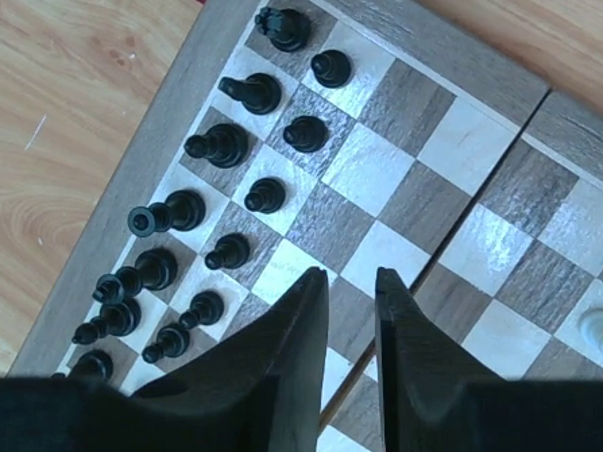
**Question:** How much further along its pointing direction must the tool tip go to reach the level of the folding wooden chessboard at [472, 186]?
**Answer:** 0.081 m

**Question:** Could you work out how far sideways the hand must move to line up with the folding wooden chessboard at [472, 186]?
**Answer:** right: 0.047 m

